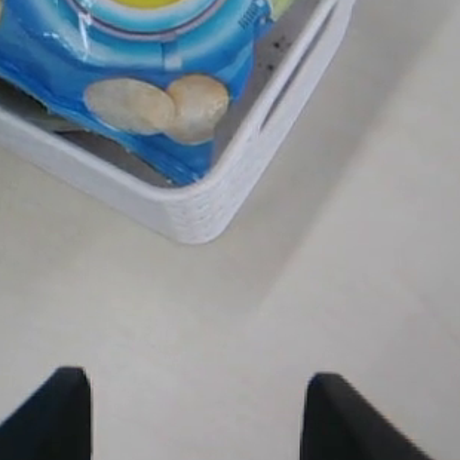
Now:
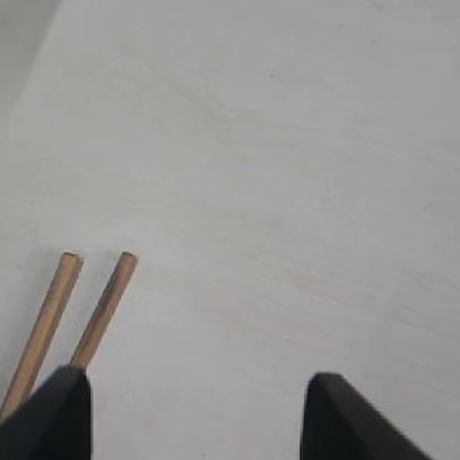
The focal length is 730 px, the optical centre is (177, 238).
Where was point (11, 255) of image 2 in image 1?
[218, 455]
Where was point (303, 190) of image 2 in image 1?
out of view
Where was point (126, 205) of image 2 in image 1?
hidden
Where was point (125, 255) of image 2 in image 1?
out of view
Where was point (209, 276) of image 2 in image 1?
out of view
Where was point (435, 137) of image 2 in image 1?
out of view
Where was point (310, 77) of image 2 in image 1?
out of view
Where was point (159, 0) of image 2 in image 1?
[449, 207]
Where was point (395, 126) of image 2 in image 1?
out of view
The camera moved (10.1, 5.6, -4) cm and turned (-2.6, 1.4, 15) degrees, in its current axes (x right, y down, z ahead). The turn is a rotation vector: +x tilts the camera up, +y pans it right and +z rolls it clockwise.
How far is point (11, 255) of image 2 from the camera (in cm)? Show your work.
Match in image 1: (218, 455)
Lens distortion: small
Without the rotation = (218, 455) rotated by (2.6, -1.4, -15) degrees = (250, 404)
Disparity in x = 250 - 11 = 239 px
Pixels from centre = 250 - 177 = 73 px
Depth = (focal length * move right - pixels from centre * move ahead) / disparity = (730 * 10.1 - 73 * (-4)) / 239 = (7373 - (-292)) / 239 = 7665 / 239 = 32.1 cm
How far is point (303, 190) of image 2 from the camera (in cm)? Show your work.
Match in image 1: out of view, so can't triangulate
Depth by eye ≈ 30.7 cm
